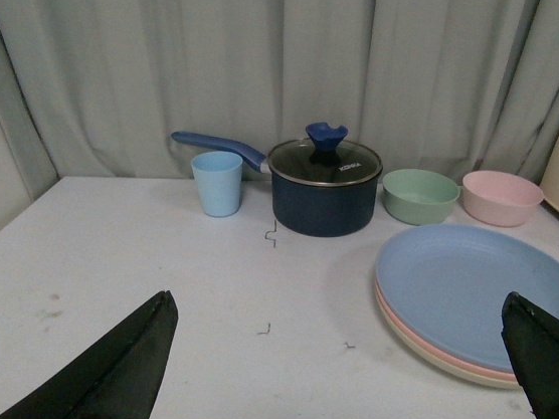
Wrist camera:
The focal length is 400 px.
Pixel (x=539, y=352) appears at a camera distance of 84 millimeters.
Pixel (x=431, y=12) lies at roughly 535 millimeters from the camera.
Pixel (x=448, y=160) sits 683 millimeters from the camera.
From the lens, pixel (x=41, y=121) is about 665 millimeters away.
From where the picture was taken, pixel (x=3, y=183) is about 616 millimeters away.
Seen from the camera, pixel (x=179, y=15) lies at a depth of 572 millimeters.
The distance between the lens and pixel (x=453, y=260) is 505 millimeters.
